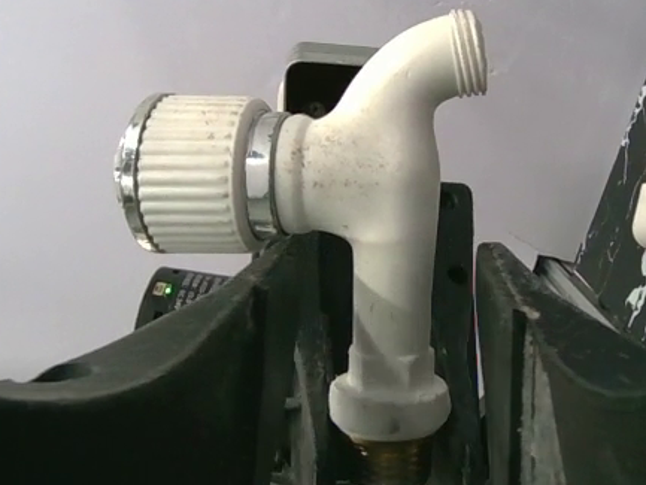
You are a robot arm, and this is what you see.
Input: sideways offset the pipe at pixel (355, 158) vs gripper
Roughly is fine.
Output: left 6 millimetres
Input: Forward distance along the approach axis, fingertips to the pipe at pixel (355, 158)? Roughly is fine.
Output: 9 millimetres
